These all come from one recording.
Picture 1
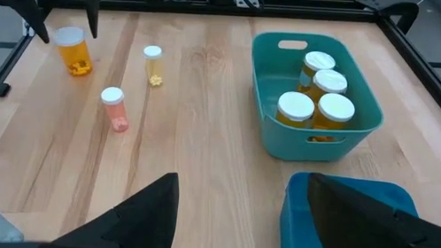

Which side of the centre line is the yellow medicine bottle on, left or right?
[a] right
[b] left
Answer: a
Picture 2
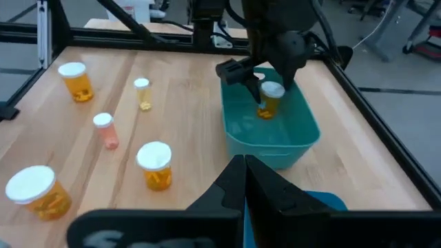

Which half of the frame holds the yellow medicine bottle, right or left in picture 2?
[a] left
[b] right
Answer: a
